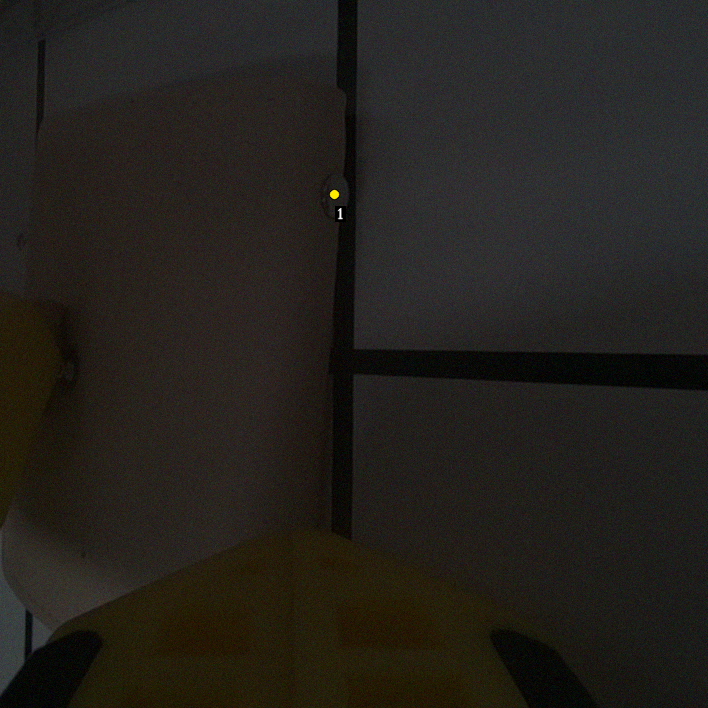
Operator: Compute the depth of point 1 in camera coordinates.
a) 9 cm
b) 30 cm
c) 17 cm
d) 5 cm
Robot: a)
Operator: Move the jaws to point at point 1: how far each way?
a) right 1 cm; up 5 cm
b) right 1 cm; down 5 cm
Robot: a)
